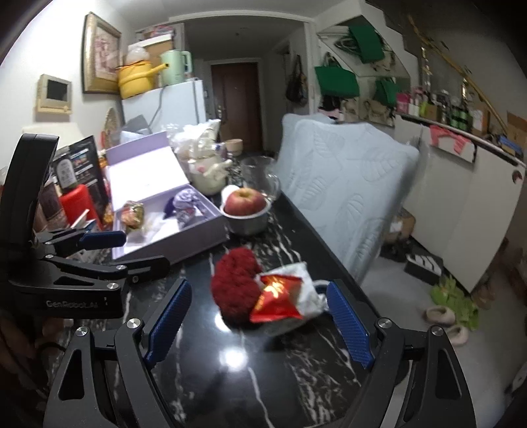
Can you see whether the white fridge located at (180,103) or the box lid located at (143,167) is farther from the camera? The white fridge, it's more distant.
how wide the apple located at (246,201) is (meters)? Probably around 0.076 meters.
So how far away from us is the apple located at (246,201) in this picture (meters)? The apple located at (246,201) sits about 0.362 meters away.
